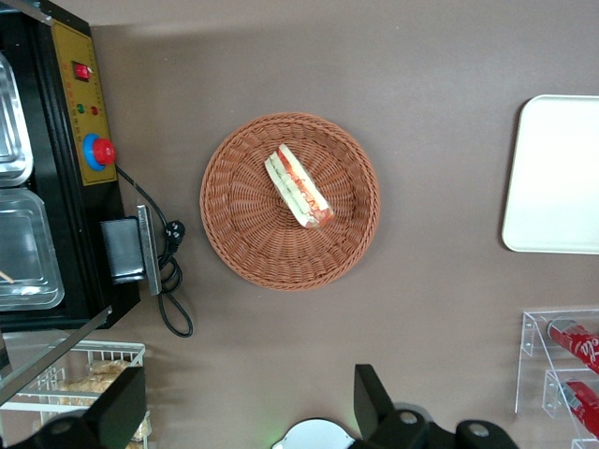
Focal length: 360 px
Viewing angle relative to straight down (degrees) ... 11
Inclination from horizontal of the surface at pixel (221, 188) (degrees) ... 47
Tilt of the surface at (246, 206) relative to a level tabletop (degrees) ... 3
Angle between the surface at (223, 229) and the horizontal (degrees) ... 48
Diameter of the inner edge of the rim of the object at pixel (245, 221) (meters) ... 0.27
